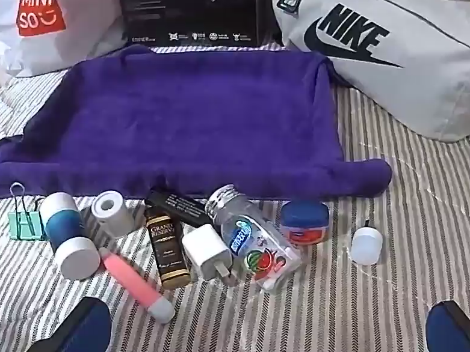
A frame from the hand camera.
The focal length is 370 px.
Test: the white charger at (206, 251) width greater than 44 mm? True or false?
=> False.
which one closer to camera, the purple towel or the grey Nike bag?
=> The grey Nike bag is nearer the lens.
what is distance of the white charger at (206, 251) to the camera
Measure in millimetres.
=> The depth is 258 mm.
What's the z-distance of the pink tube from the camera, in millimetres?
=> Depth: 241 mm.
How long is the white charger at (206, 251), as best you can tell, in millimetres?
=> 44 mm end to end.
